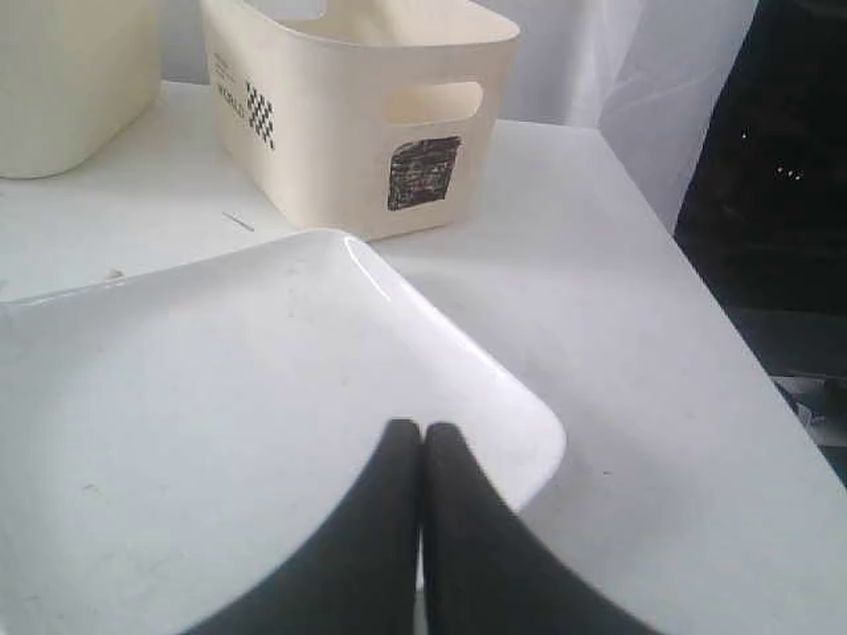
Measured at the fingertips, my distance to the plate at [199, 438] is 9.3 inches.
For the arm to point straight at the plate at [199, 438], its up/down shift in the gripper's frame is 4.3 inches down.
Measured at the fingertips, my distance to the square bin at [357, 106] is 12.2 inches.
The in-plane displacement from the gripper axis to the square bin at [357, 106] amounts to 1.4 inches to the left and 1.6 inches up.
